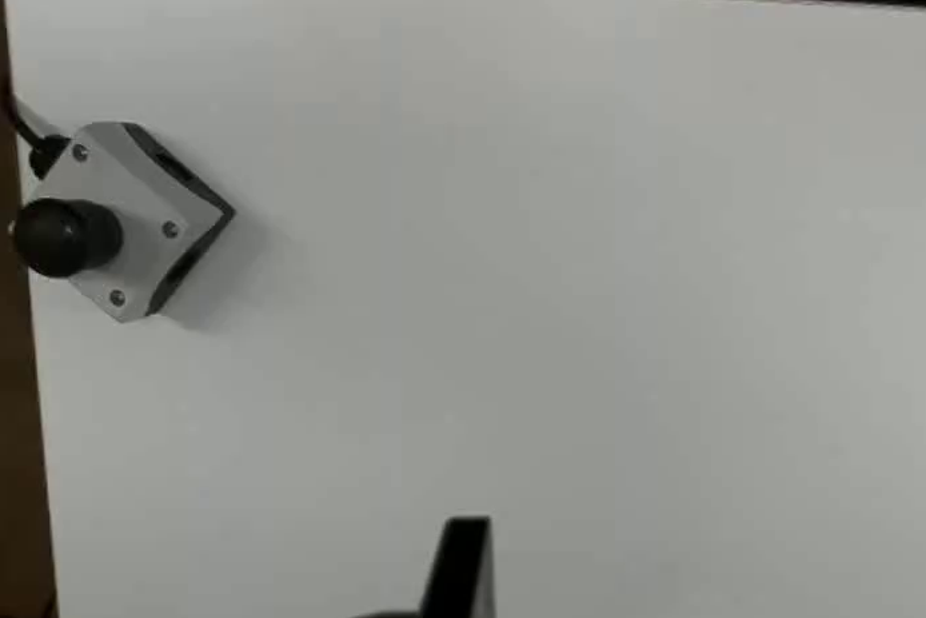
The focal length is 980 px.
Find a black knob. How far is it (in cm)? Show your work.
Position in the image: (66, 235)
Edges: (64, 277), (69, 201)
Span in pixels = √((69 − 64)² + (277 − 201)²) = 76 px
True span ≈ 3.8 cm
Distance = focal length × true span / span in pixels = 980 × 3.8 / 76 = 49.0 cm
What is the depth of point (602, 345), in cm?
56.9
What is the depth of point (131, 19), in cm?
52.7
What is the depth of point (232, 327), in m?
0.574
